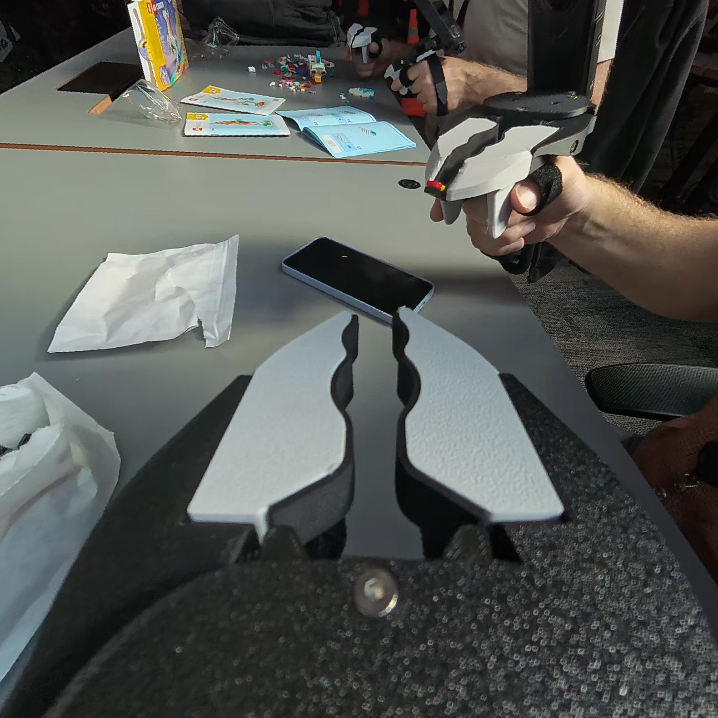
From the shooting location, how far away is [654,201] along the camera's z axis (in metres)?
2.167

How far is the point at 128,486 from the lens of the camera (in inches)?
2.84

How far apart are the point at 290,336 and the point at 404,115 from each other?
0.714 m

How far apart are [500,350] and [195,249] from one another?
0.318 m

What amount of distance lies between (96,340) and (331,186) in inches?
14.61

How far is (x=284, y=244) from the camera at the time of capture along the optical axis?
0.419m

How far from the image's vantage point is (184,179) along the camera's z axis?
50.8 centimetres

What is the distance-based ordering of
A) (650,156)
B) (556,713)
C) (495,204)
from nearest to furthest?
(556,713), (495,204), (650,156)

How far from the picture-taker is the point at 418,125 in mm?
794

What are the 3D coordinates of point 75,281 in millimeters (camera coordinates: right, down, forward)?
(-262, -74, 354)

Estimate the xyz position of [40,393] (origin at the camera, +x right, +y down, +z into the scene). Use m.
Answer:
(-0.152, 0.015, 0.187)

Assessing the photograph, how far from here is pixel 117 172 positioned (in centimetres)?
50.8

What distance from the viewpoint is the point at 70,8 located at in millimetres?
3139

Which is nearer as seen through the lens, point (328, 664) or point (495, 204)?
point (328, 664)

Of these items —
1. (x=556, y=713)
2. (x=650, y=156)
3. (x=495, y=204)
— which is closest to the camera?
(x=556, y=713)

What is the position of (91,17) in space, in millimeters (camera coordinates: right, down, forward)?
(-2418, -3122, 3299)

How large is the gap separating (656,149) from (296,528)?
1129 mm

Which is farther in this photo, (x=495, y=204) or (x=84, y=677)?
(x=495, y=204)

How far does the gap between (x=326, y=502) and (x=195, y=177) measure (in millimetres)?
569

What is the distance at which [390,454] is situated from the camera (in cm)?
25.7

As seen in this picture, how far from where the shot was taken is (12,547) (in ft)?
0.567

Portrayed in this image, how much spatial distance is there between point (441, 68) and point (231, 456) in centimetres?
85.1
